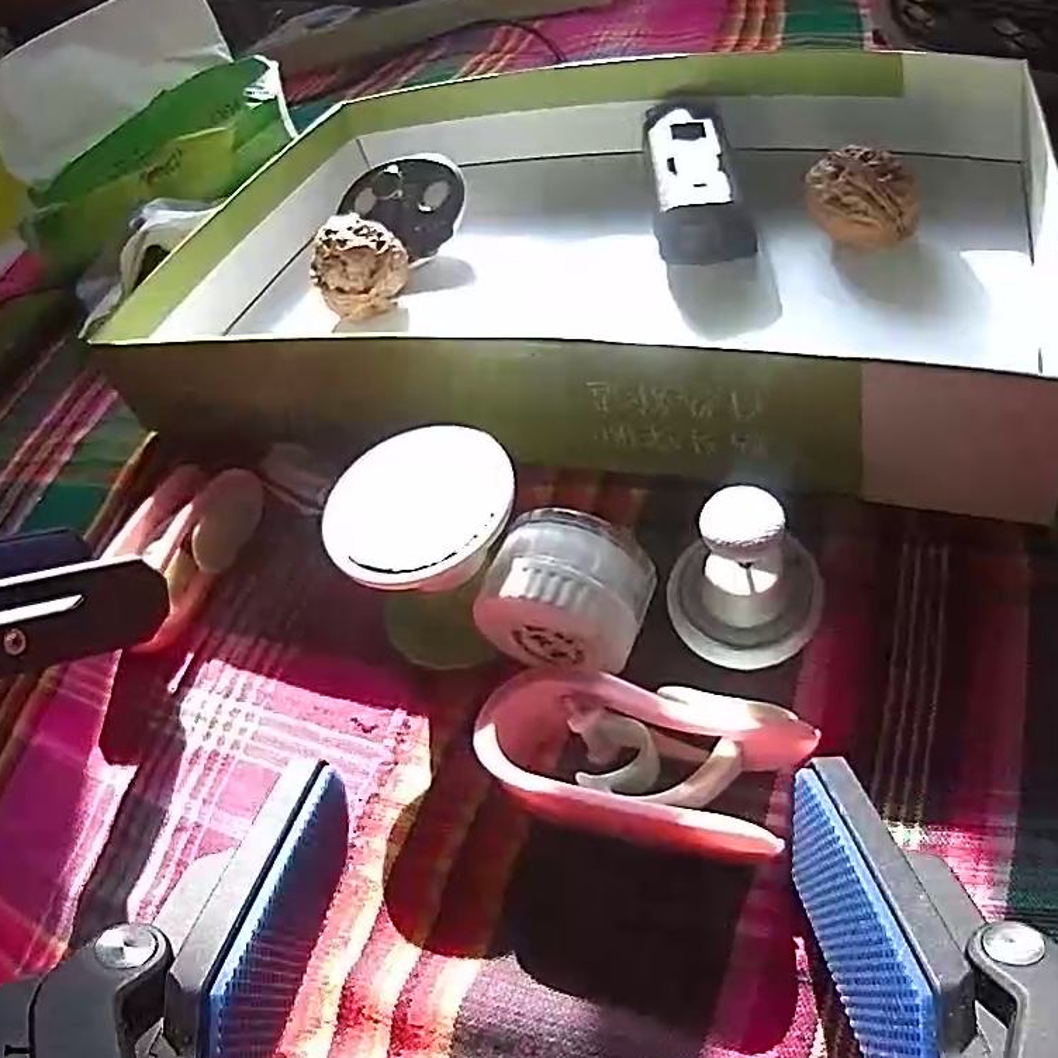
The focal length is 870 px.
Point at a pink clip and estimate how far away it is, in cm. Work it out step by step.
Location: (531, 712)
Opposite edges: (626, 839), (655, 693)
Apparent size = √((655 − 626)² + (839 − 693)²) = 149 px
Physical size ≈ 2.2 cm
Distance from the camera = focal length × physical size ÷ apparent size = 870 × 2.2 ÷ 149 = 12.8 cm
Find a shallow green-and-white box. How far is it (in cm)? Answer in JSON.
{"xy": [913, 374], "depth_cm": 12.7}
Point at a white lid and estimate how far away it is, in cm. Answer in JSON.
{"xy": [421, 508], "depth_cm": 14.2}
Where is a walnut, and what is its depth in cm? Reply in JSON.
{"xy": [858, 192], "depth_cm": 19.0}
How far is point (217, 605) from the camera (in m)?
0.19
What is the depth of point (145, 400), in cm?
22.1
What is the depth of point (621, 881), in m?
0.13
